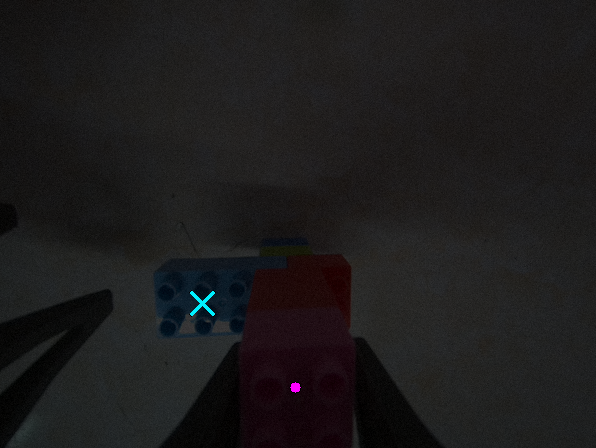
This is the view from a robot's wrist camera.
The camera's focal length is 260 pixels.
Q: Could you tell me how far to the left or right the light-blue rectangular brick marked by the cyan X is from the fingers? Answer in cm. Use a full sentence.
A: The side-to-side move that centers the gripper on the light-blue rectangular brick marked by the cyan X is 4.9 cm left.
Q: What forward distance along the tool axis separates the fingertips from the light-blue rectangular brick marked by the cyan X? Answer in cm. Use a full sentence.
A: The approach depth from the fingertips to the light-blue rectangular brick marked by the cyan X is about 3.3 cm.
